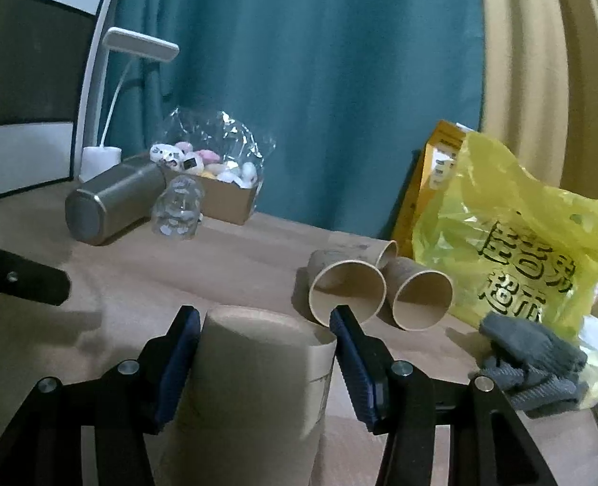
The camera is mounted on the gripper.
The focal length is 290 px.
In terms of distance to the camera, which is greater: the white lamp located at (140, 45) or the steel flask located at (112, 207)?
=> The white lamp
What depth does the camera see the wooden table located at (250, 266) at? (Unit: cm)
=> About 35.7 centimetres
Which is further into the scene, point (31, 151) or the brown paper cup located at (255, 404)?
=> Point (31, 151)
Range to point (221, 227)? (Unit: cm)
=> About 46.1 centimetres
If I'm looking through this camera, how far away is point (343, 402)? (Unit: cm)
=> About 18.8 centimetres
